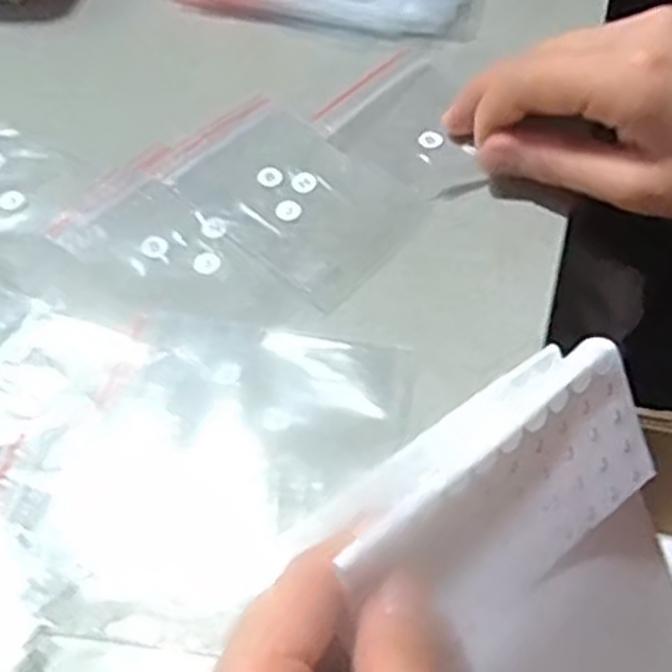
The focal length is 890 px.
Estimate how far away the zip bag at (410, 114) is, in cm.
40.2
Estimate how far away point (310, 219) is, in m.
0.381
